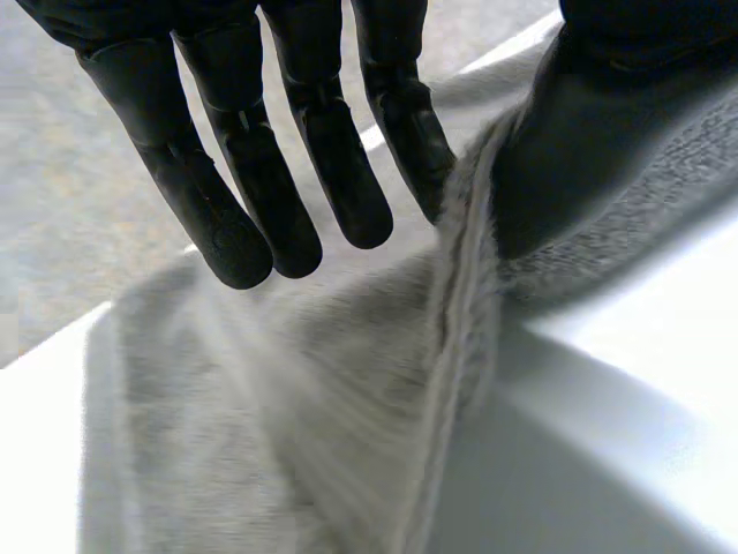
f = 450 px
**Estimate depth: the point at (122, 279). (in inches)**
23.8

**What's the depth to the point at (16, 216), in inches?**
21.3

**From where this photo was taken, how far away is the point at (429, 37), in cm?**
69.6

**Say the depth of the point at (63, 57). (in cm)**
52.3

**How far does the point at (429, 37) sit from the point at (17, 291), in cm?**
67.4

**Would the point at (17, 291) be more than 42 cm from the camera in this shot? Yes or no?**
Yes.

